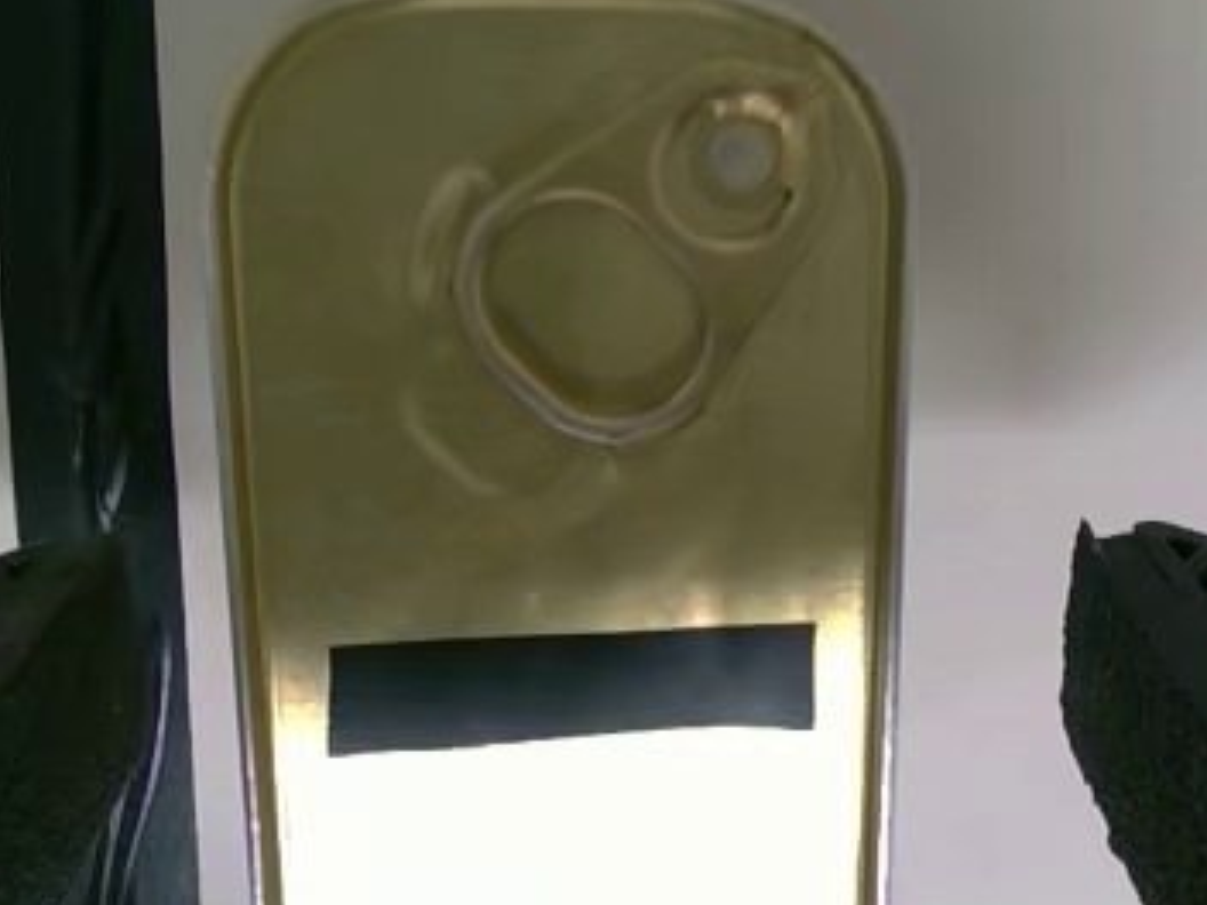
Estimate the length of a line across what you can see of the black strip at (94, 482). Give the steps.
True size ≈ 1.8 cm
Edge pixels: (16, 486), (174, 478)
Size in pixels = √((174 − 16)² + (486 − 478)²) = 158 px
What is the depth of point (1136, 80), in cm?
15.8
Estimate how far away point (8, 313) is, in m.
0.149
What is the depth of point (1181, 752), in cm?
9.2
